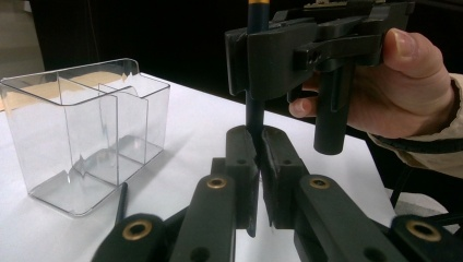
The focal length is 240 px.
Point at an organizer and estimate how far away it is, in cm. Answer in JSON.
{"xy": [85, 111], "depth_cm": 16.0}
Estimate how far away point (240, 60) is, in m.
0.089
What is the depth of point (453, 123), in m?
0.184
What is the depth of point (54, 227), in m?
0.180
